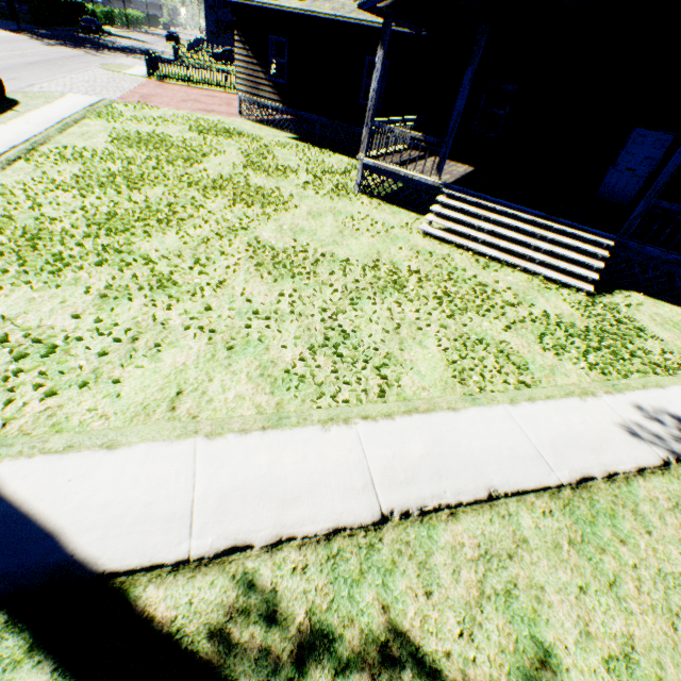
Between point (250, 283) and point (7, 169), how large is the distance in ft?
24.7

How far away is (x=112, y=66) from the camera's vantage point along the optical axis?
24.5m

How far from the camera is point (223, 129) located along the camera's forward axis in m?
15.1

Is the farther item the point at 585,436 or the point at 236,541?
the point at 585,436

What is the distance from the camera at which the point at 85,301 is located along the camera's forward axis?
5.17m

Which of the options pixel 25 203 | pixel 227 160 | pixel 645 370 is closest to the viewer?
pixel 645 370

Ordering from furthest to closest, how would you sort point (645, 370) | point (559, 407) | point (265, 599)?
point (645, 370), point (559, 407), point (265, 599)

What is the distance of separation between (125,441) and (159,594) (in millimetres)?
1512

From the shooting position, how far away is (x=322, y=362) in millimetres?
4996

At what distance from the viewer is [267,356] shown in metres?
4.90

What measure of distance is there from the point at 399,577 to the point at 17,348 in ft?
17.0

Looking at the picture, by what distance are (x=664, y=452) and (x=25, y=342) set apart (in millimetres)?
8576

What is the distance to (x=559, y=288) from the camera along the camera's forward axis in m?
8.24

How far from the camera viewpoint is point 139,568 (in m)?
2.72

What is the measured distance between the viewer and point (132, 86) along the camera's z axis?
20.0 m

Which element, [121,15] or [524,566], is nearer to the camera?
[524,566]

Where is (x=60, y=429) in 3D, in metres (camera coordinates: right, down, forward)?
(-2.96, 0.94, 3.59)

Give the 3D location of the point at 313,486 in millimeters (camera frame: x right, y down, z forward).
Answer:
(-276, 1487, 3461)

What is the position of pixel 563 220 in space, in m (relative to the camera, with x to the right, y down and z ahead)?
(5.86, -3.14, 8.95)

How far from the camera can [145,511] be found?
120 inches

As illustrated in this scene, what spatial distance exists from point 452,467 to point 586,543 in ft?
4.69

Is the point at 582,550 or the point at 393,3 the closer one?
the point at 582,550

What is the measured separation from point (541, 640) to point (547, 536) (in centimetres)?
93
